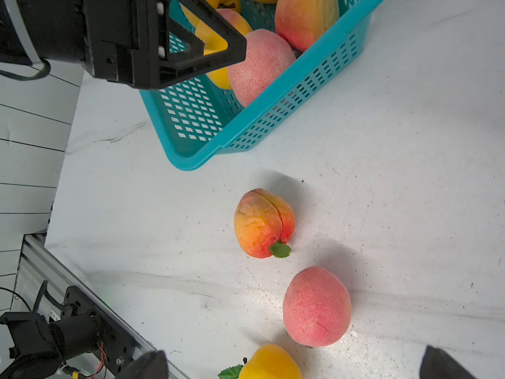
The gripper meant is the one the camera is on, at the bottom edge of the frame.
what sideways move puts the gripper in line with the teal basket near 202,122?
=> left by 0.115 m
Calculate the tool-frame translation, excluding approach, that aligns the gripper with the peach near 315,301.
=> right by 0.021 m; down by 0.094 m
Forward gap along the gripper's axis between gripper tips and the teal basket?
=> about 0.287 m
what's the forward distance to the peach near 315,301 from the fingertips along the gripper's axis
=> about 0.130 m
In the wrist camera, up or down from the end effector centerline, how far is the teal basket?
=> up by 0.036 m
